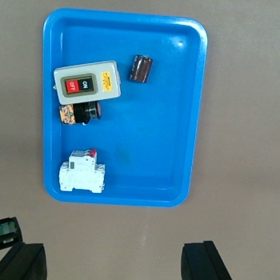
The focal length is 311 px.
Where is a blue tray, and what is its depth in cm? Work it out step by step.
Pixel: (188, 106)
Endpoints: (111, 204), (127, 13)
Size in the image = √((127 − 111)² + (204 − 13)²) = 192 px
Physical size ≈ 33.0 cm
Depth = focal length × physical size ÷ size in the image = 311 × 33.0 ÷ 192 = 53.5 cm
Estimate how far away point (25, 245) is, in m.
0.163
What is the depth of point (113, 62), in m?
0.487
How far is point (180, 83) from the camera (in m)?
0.542
